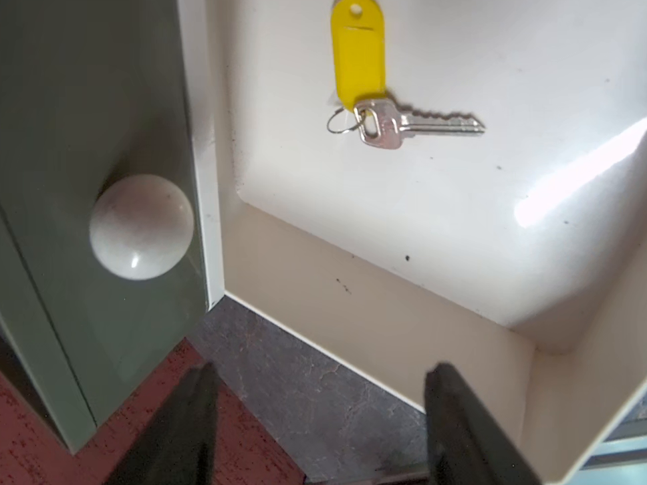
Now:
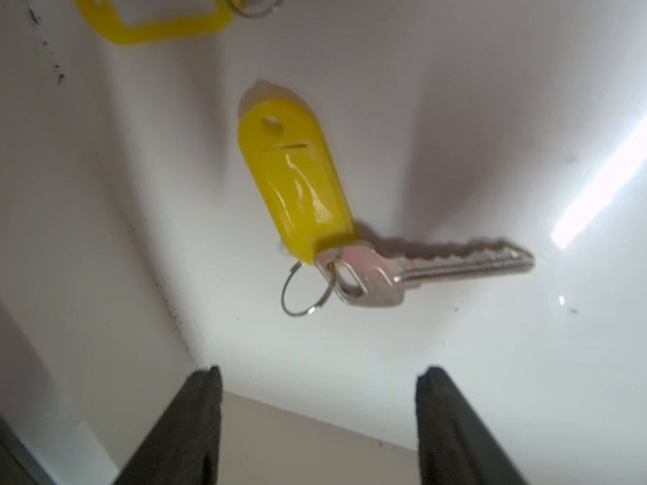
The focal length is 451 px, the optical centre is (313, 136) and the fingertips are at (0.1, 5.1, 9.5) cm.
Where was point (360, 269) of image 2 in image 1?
[381, 119]
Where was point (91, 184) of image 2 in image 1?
[214, 26]
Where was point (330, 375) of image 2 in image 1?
[335, 197]
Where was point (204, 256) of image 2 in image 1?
[275, 90]
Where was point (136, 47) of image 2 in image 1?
out of view
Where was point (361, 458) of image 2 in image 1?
[339, 261]
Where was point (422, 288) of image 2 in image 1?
[415, 138]
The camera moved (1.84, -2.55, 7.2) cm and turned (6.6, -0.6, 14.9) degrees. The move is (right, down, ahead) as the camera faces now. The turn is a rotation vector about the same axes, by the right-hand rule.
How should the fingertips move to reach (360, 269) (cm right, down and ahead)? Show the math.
In image 1: (381, 119)
Lens distortion: small, but non-square pixels can throw off triangulation
Depth by eye ≈ 12.1 cm
Right of the camera ≈ 1.2 cm
Down from the camera ≈ 3.3 cm
Offset = (right, down, depth) − fingertips = (1.2, 3.3, 12.1) − (0.1, 5.1, 9.5) = (1.1, -1.8, 2.6) cm
Is that point where the fingertips would close? no
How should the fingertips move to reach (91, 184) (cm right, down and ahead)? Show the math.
In image 1: (214, 26)
Lens distortion: small
Corrected for the turn = (214, 26) rotated by (-6.6, 0.6, -14.9) degrees = (203, 107)
Shift in x = 203 − 91 = 112 px
Pixels from centre = 203 − 313 = -110 px
Depth = (focal length × move right − pixels from centre × move ahead) ÷ shift = (451 × 1.84 − (-110) × 7.2) ÷ 112 = (829.84 − (-792)) ÷ 112 = 1621.84 ÷ 112 = 14.5 cm
Right of the camera = (x − centre x) × depth ÷ focal length = (91 − 313) × 14.5 ÷ 451 = -7.1 cm
Down from the camera = (y − centre y) × depth ÷ focal length = (184 − 136) × 14.5 ÷ 451 = 1.5 cm
Offset = (right, down, depth) − fingertips = (-7.1, 1.5, 14.5) − (0.1, 5.1, 9.5) = (-7.2, -3.6, 5.0) cm
Is that point where the fingertips would close? no
